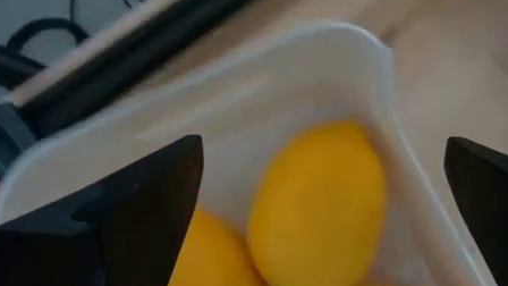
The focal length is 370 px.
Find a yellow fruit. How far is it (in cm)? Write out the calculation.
Pixel: (319, 209)
Edges: (253, 207), (384, 207)
Size in pixels = 384 − 253 = 131 px
Actual size ≈ 5.2 cm
Distance from the camera = focal length × actual size ÷ size in pixels = 370 × 5.2 ÷ 131 = 14.7 cm
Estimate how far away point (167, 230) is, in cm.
8.3
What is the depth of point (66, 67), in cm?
19.9
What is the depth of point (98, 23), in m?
1.101
